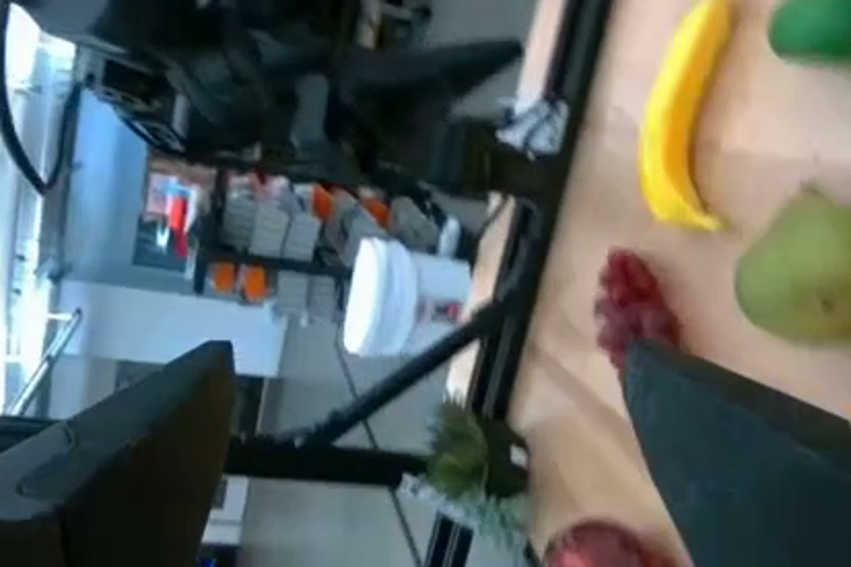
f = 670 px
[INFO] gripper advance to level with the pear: 22.0 cm
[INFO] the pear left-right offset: Right: 22.5 cm
